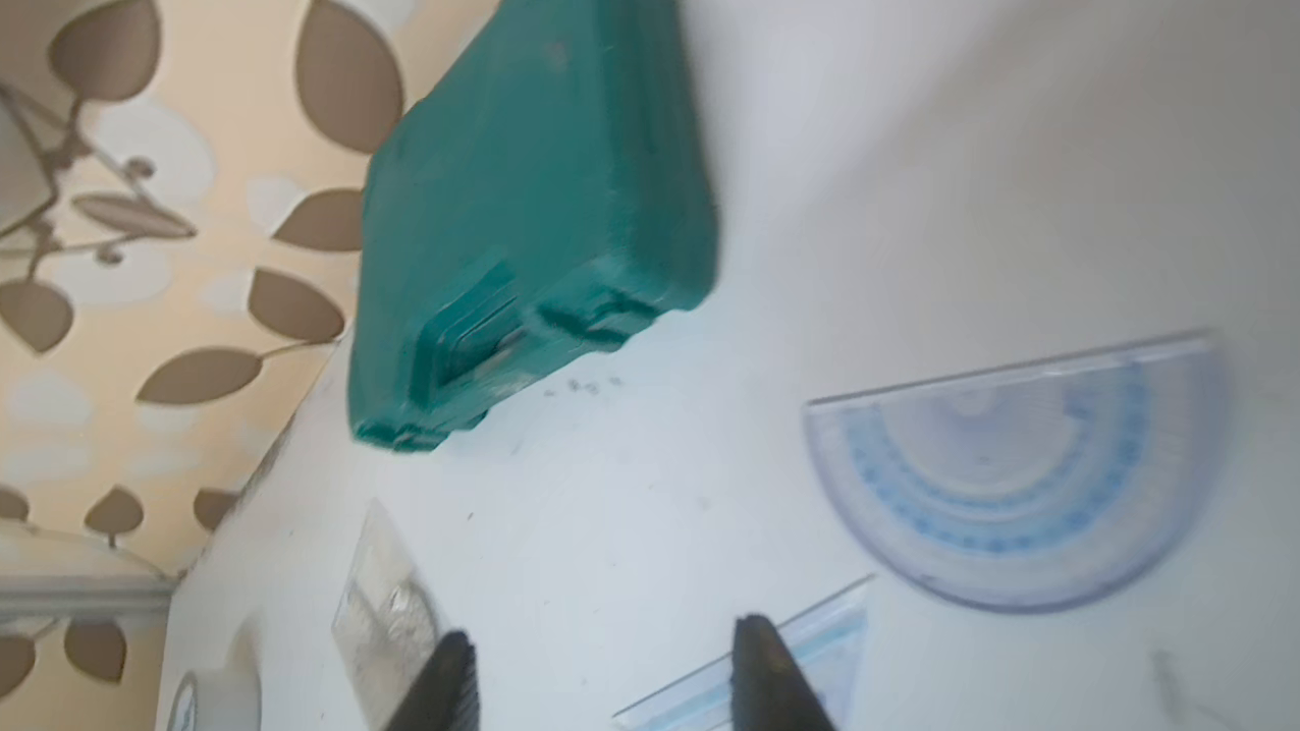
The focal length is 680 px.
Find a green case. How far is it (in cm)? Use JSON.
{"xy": [535, 198], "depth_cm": 29.4}
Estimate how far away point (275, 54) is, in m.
0.444
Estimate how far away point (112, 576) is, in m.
0.830
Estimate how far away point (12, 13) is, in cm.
39.0
